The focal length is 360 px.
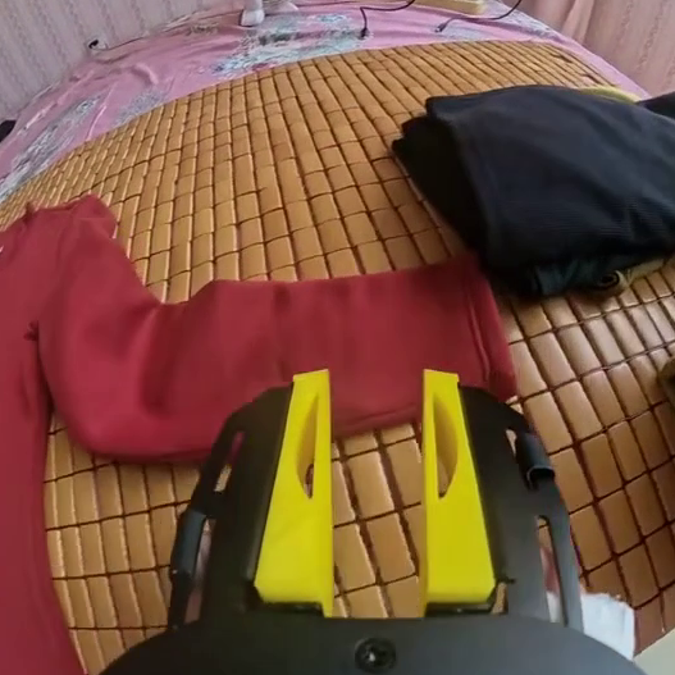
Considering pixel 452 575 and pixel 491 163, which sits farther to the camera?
pixel 491 163

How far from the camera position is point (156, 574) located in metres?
0.188

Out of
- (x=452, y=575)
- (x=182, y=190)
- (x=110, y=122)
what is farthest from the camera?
(x=110, y=122)

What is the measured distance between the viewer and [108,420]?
22.7cm

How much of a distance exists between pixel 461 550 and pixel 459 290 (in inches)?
8.38

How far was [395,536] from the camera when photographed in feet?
0.601

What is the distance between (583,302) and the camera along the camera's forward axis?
23.2 cm

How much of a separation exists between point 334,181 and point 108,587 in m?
0.385

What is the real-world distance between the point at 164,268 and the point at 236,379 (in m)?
0.152

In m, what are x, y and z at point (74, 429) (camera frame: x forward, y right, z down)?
(0.224, -0.197, 0.062)

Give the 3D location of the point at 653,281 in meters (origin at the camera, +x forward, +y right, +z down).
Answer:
(0.234, 0.271, -0.057)

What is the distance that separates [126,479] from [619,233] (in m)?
0.390

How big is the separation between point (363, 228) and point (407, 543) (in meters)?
0.239

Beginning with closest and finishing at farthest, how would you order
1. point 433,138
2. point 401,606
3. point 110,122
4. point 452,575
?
point 452,575 → point 401,606 → point 433,138 → point 110,122

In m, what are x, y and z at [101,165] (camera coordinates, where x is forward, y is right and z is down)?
(0.451, -0.356, -0.261)

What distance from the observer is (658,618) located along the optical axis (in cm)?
12.1

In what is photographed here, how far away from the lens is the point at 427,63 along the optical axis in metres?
0.465

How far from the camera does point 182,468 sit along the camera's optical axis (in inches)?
8.68

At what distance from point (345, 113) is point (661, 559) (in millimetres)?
527

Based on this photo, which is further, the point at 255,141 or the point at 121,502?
the point at 255,141

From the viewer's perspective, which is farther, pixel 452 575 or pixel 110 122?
pixel 110 122

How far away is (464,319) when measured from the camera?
234mm

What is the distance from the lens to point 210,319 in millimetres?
255
